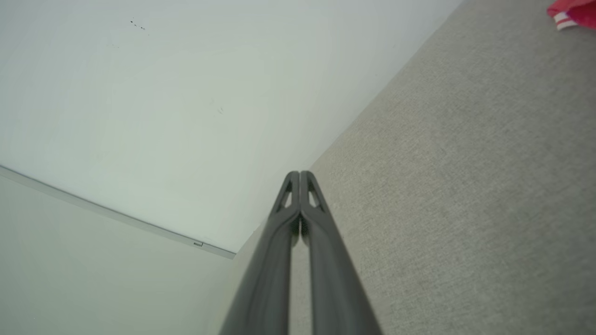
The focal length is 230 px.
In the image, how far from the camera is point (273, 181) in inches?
30.65

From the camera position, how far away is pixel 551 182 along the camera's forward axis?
5.45 inches

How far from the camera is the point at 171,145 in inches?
28.34

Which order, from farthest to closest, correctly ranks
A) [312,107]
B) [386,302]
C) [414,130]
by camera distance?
[312,107] → [414,130] → [386,302]

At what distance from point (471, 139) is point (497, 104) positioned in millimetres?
37

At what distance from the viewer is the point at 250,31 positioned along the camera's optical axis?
1.694ft

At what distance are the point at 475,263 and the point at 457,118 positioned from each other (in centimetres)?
13.9

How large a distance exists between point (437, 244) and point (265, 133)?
21.72 inches

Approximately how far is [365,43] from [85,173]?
1.037 metres

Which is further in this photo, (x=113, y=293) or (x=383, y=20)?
(x=113, y=293)

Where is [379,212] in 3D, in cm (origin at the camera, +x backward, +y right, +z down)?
(-25.1, 9.1, 5.2)

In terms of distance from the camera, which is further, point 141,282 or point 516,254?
point 141,282

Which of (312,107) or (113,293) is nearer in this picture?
(312,107)

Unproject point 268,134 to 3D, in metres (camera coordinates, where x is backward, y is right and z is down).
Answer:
(-0.670, -0.082, -0.092)

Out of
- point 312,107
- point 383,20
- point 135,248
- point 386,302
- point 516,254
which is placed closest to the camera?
point 516,254

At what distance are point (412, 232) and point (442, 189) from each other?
0.153ft

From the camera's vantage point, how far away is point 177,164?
0.762 meters

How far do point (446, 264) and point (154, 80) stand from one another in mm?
723

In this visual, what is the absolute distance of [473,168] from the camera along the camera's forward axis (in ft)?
0.610

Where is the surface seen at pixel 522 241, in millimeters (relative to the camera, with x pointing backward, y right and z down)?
(-139, 144, 49)

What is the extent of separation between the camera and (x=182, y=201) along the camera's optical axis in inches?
34.27

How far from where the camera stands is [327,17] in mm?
492

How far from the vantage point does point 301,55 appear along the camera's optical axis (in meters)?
0.540
